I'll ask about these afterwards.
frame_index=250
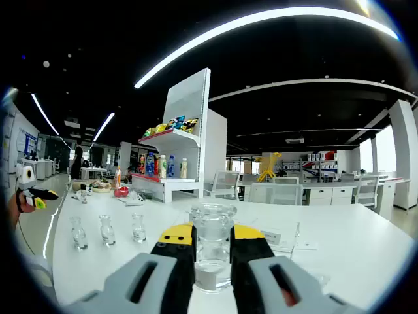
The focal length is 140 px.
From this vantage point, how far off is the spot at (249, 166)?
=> 5.58 metres
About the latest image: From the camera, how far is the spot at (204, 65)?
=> 2.19 metres
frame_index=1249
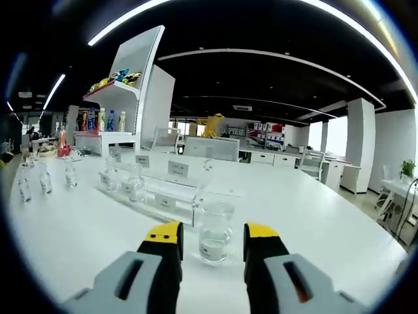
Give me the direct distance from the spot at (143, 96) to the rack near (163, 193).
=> 1.08 metres
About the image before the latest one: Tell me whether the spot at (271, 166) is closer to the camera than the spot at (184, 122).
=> nope
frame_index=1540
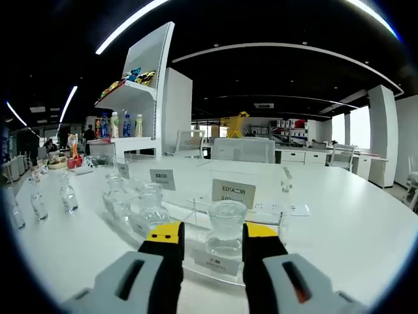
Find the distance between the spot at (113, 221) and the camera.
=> 0.19 metres
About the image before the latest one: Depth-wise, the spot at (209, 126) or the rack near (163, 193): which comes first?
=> the rack near (163, 193)
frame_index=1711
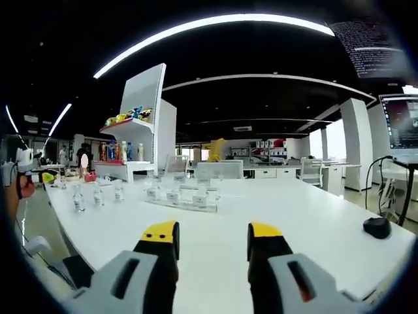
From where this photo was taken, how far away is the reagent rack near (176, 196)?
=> 0.49 metres
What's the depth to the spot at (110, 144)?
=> 1.06 metres
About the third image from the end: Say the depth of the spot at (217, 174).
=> 0.64 metres
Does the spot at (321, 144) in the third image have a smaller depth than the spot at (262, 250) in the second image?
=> nope
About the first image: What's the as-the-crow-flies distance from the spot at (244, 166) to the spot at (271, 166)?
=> 3.29 metres
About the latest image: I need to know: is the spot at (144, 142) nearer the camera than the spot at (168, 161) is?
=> yep
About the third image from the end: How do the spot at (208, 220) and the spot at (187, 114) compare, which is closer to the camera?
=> the spot at (208, 220)
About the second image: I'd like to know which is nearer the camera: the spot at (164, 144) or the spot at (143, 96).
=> the spot at (143, 96)
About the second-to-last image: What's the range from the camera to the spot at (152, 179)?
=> 0.20 metres
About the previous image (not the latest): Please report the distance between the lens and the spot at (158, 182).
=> 0.19 metres
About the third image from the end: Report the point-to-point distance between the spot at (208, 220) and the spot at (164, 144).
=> 2.05 metres
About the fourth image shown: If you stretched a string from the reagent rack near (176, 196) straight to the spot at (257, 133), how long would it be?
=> 5.76 metres
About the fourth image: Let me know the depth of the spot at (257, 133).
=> 5.76 metres
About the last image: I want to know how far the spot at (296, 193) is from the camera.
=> 0.61 metres
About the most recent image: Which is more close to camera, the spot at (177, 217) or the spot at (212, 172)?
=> the spot at (177, 217)
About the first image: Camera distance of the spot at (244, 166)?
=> 5.67 metres
